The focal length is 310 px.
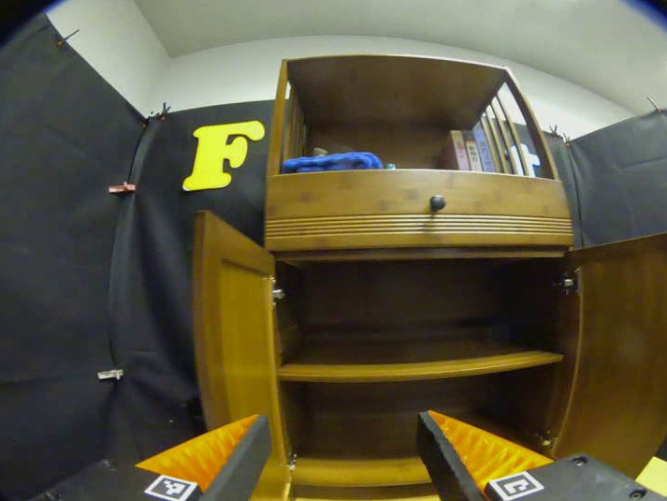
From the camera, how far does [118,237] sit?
87.1 centimetres

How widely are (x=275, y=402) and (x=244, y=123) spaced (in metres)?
1.104

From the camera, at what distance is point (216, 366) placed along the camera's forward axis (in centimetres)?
19.9

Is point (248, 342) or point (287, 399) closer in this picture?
point (248, 342)

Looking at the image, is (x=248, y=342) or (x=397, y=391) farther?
(x=397, y=391)

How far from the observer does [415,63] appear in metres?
0.621

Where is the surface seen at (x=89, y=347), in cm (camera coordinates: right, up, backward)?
(-78.1, -31.9, -66.1)

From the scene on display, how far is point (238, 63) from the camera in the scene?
1.217 m

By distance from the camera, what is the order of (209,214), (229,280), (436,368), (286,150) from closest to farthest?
(209,214) < (229,280) < (436,368) < (286,150)

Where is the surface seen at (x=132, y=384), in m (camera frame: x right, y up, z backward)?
(-0.711, -0.503, -0.767)

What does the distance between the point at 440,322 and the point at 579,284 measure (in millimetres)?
481

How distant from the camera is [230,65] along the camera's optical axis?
3.987 feet

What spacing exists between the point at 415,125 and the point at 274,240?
755 millimetres

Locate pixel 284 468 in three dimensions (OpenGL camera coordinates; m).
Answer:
(-0.094, -0.446, -0.402)

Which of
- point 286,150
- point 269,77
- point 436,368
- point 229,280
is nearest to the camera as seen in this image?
point 229,280

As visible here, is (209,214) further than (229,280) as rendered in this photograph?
No

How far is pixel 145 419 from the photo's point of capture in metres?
0.746

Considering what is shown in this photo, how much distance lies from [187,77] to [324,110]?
97.8 cm

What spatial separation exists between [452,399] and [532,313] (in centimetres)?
41.4

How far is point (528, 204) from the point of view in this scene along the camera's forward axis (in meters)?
0.457

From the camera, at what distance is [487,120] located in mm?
746

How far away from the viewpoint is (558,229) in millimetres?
434

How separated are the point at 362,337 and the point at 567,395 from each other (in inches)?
22.78
